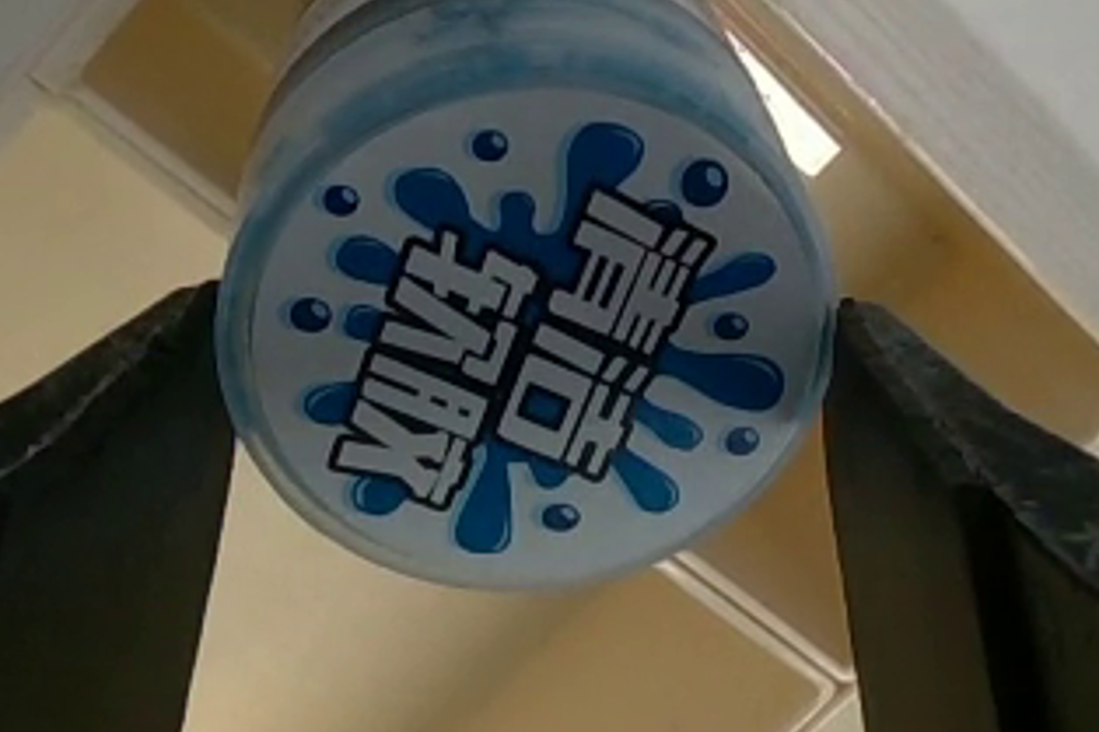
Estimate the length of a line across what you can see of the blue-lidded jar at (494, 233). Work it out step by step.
Real size ≈ 5.9 cm
Endpoints: (247, 184), (830, 301)
Apparent size = √((830 − 247)² + (301 − 184)²) = 595 px
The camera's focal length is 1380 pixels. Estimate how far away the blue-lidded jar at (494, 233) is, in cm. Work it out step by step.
Depth = focal length × real size / apparent size = 1380 × 5.9 / 595 = 13.7 cm
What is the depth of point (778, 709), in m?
0.239
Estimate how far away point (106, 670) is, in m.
0.107
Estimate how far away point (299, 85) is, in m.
0.144
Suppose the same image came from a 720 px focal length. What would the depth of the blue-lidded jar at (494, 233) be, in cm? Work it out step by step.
Depth = focal length × real size / apparent size = 720 × 5.9 / 595 = 7.1 cm
